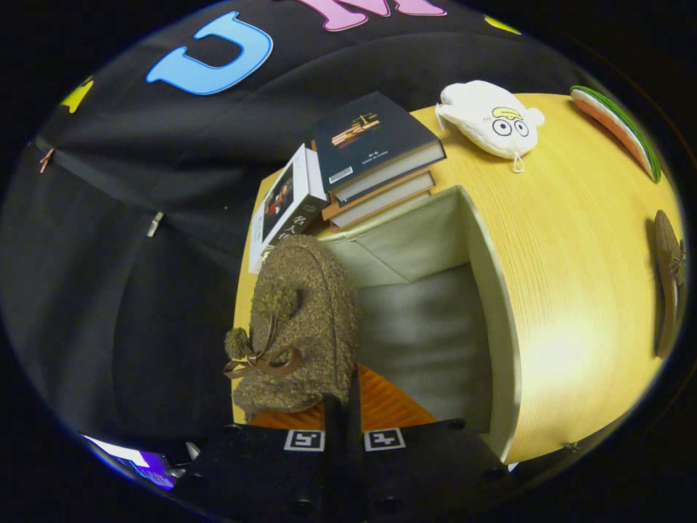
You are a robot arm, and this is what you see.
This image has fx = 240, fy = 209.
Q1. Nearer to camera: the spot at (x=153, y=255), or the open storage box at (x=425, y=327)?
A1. The open storage box at (x=425, y=327) is nearer the lens.

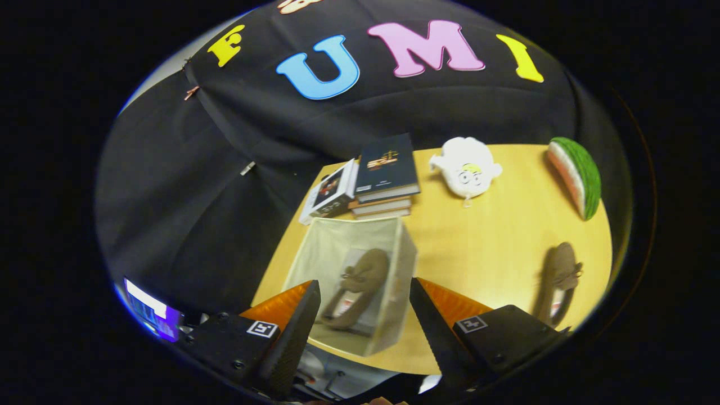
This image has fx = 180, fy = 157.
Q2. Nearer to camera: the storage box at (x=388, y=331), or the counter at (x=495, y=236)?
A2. The storage box is nearer the lens.

